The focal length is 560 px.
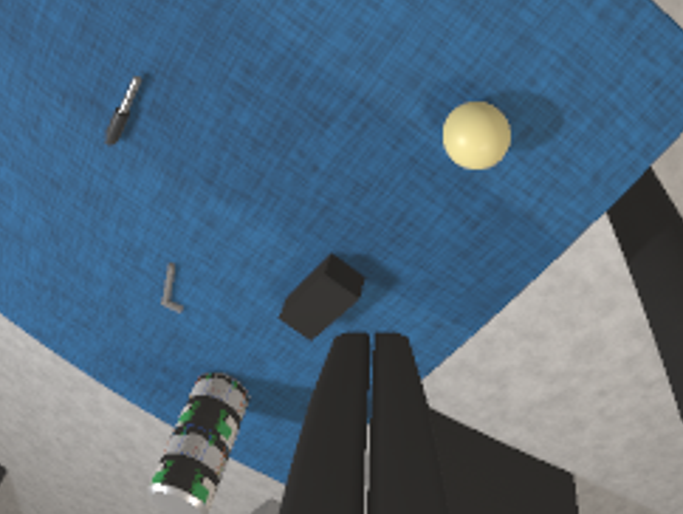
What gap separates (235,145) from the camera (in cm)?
37.0

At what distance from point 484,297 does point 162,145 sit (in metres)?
0.257

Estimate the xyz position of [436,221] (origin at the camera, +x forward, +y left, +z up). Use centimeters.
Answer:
(37.4, -6.4, 2.4)

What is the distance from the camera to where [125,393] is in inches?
22.50

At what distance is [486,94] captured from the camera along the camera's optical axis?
12.43 inches

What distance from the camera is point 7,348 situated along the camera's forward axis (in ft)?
6.604

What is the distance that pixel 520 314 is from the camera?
140.4 centimetres

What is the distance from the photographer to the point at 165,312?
1.573 feet

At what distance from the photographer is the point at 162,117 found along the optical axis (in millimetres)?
368

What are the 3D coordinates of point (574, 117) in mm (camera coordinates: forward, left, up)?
(312, -140, 84)

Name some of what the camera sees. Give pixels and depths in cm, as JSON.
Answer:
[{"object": "plug", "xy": [122, 114], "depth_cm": 36.3}, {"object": "block", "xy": [323, 297], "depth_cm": 39.9}, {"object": "can", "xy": [198, 447], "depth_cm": 44.1}, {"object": "ball", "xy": [475, 134], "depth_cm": 29.3}]

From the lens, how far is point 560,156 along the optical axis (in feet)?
1.079
